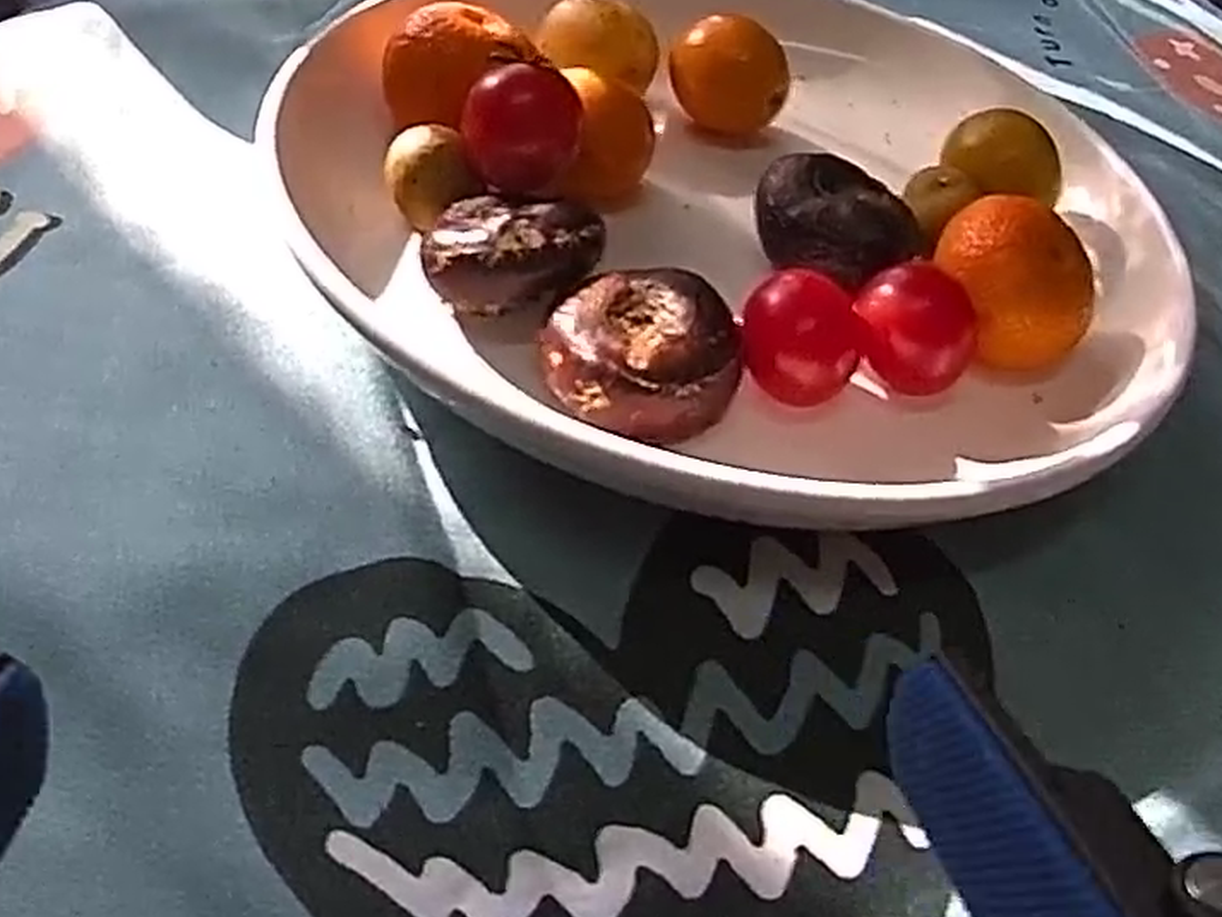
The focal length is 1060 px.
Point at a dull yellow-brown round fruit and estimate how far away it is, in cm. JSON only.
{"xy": [602, 33], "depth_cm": 30.7}
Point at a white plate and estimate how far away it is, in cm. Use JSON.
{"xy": [878, 88], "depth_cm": 34.6}
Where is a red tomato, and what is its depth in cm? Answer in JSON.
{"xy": [916, 312], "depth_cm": 22.2}
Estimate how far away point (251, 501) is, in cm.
21.4
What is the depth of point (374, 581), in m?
0.20
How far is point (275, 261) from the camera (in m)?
0.27
